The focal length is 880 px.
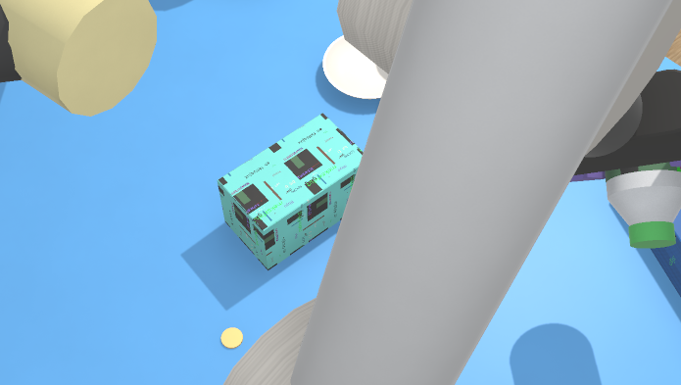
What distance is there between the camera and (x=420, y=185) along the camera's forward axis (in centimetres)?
32.2

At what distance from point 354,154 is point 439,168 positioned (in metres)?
0.459

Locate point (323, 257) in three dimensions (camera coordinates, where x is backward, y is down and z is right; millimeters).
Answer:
(-793, 59, -15)

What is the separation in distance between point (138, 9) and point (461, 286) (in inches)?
13.00

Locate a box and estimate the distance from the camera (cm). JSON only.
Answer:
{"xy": [291, 190], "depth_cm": 74.9}

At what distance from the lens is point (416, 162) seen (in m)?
0.318

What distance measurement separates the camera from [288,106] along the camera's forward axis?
890 mm

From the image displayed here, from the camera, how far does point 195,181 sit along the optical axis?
83.8cm

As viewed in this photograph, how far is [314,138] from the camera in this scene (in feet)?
2.558

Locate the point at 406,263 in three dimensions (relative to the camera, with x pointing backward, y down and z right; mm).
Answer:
(-349, 28, 26)

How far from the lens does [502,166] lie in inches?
12.00

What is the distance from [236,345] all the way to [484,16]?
0.524m

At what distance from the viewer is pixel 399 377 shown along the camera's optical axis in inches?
15.67

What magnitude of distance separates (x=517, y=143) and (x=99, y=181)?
613 millimetres

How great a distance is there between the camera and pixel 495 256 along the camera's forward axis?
1.120 ft

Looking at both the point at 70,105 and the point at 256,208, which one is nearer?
the point at 70,105

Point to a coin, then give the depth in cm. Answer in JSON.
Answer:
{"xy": [231, 338], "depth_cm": 74.6}
